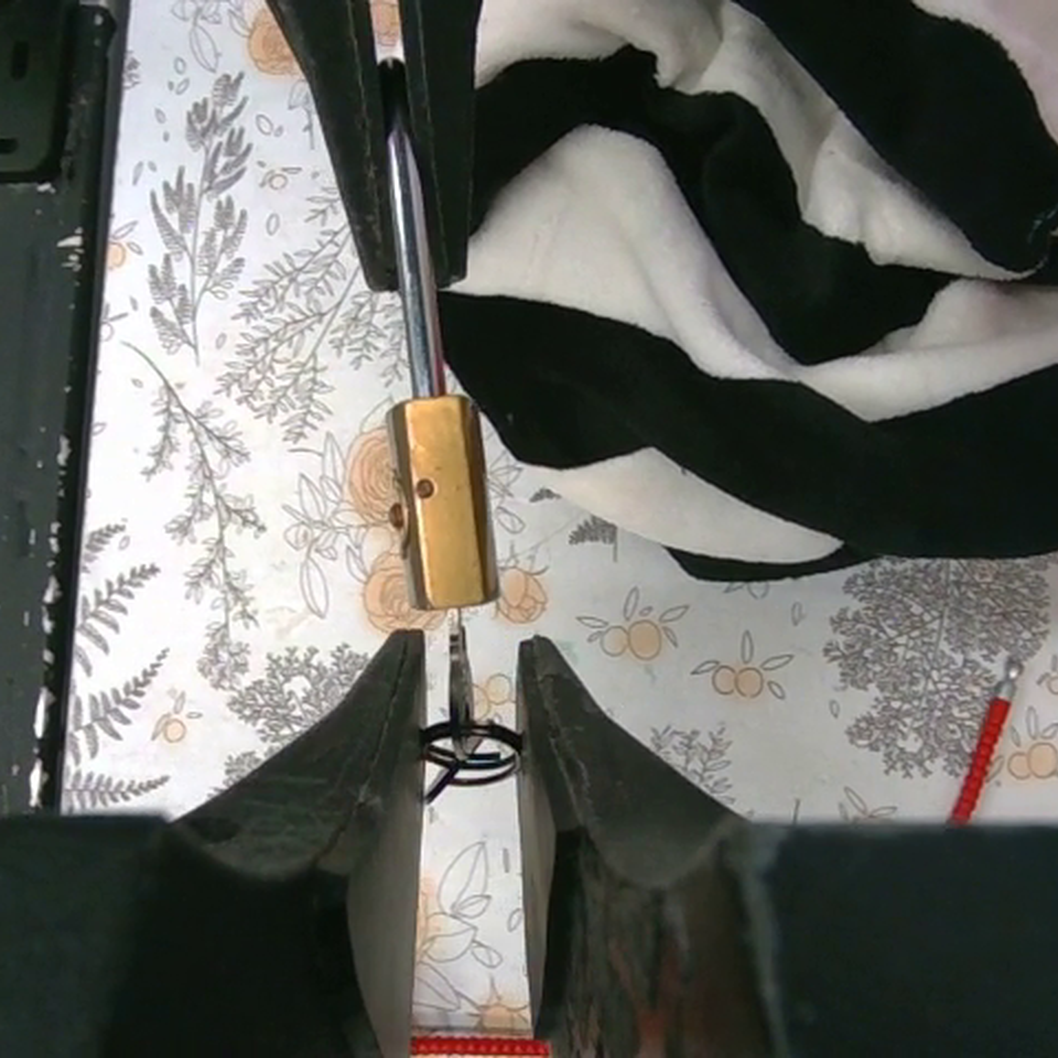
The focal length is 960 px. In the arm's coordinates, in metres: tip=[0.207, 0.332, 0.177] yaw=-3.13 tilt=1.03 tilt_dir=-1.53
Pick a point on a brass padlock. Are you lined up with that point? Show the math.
Brass padlock: at (433, 424)
Spot straight below the gripper: (509, 674)
Gap right in the image ≈ -0.003 m
Gap up in the image ≈ 0.028 m
Image right, in the arm's axes = (cos(yaw), sin(yaw)) = (cos(-3.13), sin(-3.13)) = (-1.000, -0.012)
Image up, in the arm's axes = (-sin(yaw), cos(yaw)) = (0.012, -1.000)
Move = gap right × image right + gap up × image up = -0.003 × (-1.000, -0.012) + 0.028 × (0.012, -1.000) = (0.003, -0.028) m
Target = tip + move = (0.207, 0.332) + (0.003, -0.028) = (0.210, 0.304) m
Distance to move = √(0.003² + (-0.028)²) = 0.028 m
Lined up (within 0.02 m)? 0.028 ≥ 0.02, so no
